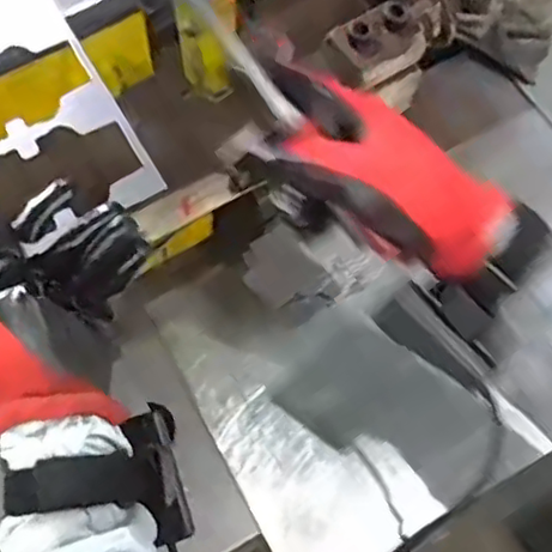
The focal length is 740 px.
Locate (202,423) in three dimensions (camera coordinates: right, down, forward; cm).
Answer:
(-5.8, 11.7, 58.1)

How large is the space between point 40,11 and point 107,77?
0.070 metres

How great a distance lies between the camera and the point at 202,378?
59.5cm

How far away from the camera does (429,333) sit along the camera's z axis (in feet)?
1.304

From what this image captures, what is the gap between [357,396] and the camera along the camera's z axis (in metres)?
0.641

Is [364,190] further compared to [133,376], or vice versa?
[133,376]

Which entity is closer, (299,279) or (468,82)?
(299,279)

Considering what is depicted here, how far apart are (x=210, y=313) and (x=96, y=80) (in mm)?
234

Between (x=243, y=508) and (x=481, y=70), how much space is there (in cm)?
45.3

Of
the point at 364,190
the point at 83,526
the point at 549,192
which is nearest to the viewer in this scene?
the point at 83,526

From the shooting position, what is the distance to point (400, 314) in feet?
1.312

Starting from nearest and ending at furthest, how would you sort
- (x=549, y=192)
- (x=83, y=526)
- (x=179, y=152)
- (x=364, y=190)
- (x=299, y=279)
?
1. (x=83, y=526)
2. (x=364, y=190)
3. (x=179, y=152)
4. (x=299, y=279)
5. (x=549, y=192)

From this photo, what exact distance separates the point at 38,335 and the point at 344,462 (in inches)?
11.70

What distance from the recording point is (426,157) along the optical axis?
0.399 m

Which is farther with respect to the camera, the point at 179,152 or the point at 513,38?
the point at 513,38

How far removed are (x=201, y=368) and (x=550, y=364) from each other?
0.951ft

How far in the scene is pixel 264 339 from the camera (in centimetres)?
61.7

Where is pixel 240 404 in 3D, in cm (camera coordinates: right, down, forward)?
(-3.0, 10.3, 59.3)

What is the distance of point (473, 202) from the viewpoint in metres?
0.393

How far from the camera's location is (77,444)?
1.100 feet

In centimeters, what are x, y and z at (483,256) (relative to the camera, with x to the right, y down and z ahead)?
(10.6, -1.0, 38.6)

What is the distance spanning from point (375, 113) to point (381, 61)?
0.479 feet

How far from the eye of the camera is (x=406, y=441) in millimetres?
640
